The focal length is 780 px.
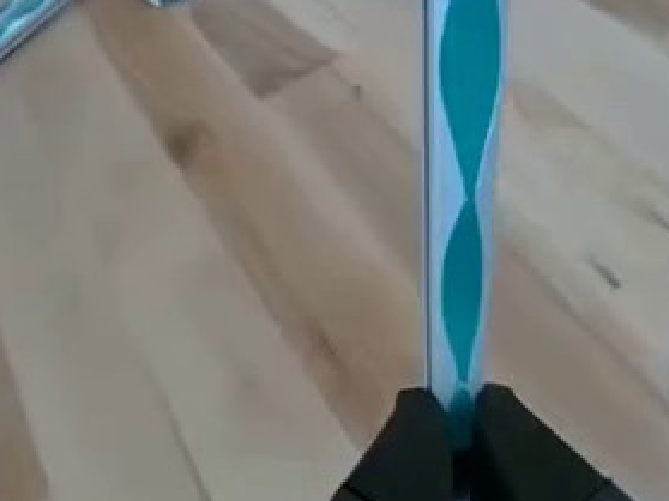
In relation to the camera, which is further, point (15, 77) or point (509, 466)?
point (15, 77)

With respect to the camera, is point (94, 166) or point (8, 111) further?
point (8, 111)

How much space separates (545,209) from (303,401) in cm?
10.1

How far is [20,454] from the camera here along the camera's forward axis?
0.253m

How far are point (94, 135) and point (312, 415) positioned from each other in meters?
0.180

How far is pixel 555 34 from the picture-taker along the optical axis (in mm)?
308

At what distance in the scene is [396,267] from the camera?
0.259 meters

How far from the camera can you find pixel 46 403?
0.262 m

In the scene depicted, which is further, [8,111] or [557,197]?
[8,111]

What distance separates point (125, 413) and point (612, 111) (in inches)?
7.73

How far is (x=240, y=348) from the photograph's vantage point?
0.256 meters

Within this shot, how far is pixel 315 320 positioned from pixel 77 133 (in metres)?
0.161

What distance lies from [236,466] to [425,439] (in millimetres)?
154

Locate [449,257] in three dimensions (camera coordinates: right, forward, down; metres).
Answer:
(0.015, 0.099, 0.001)

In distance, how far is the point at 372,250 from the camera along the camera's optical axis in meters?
0.266

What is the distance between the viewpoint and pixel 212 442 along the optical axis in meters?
0.237

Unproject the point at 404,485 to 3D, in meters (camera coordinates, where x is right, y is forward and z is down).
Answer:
(0.007, 0.074, 0.023)

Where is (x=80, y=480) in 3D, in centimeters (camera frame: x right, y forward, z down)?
(-7.8, 24.1, 7.1)

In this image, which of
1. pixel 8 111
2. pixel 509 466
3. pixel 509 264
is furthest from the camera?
pixel 8 111

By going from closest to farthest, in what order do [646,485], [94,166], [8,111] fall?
[646,485] < [94,166] < [8,111]

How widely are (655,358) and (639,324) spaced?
0.012m

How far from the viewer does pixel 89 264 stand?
298 mm

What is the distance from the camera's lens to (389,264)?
0.854 feet
